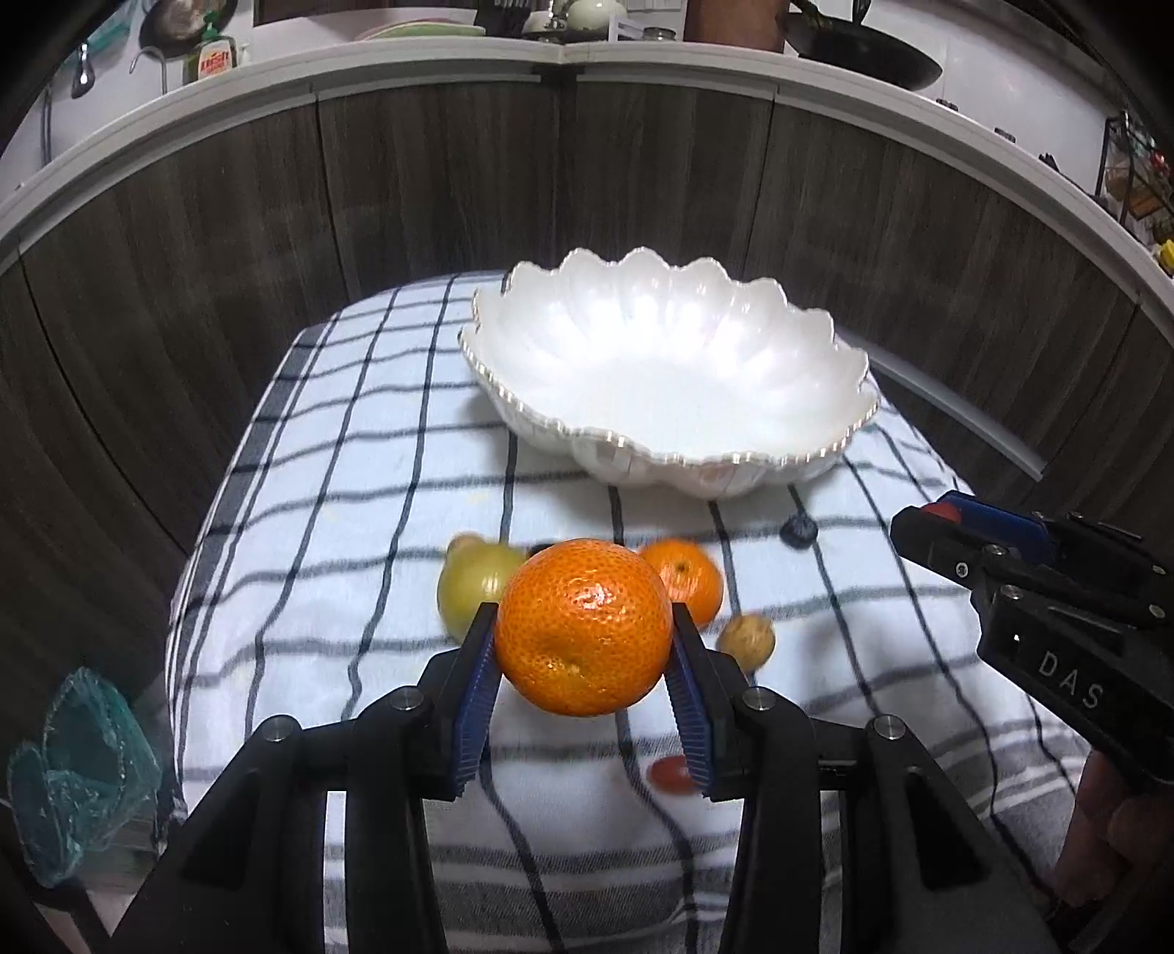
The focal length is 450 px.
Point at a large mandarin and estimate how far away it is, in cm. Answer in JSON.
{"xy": [584, 624], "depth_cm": 9.4}
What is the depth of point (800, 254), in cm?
52.7
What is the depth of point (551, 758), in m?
0.164
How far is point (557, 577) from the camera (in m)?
0.100
